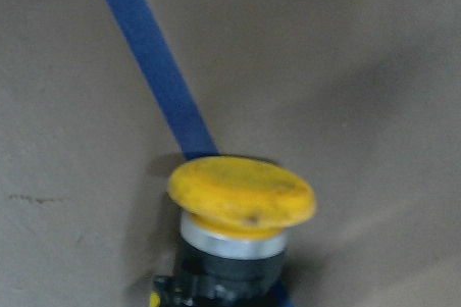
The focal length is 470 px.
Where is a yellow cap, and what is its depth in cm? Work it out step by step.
Position in the image: (236, 197)
Opposite edges: (169, 184), (314, 212)
Size in pixels = sqrt((314 - 169)**2 + (212 - 184)**2) = 148 px
True size ~ 3.8 cm
Distance = focal length * true size / size in pixels = 470 * 3.8 / 148 = 12.1 cm
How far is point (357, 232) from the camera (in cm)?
15.2
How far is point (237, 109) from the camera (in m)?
0.14
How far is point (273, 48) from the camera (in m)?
0.14
